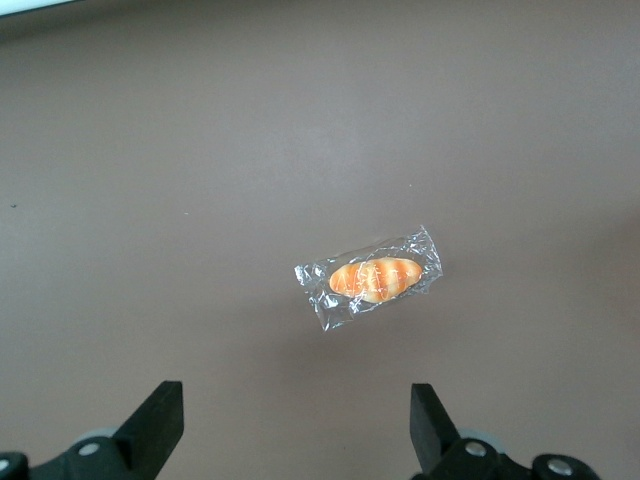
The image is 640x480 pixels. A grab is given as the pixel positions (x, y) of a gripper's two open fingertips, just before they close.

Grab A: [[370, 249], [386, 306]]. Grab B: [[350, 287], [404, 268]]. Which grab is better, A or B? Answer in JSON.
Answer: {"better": "A", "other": "too_narrow"}

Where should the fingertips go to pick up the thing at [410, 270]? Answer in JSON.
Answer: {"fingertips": [[368, 250], [386, 304]]}

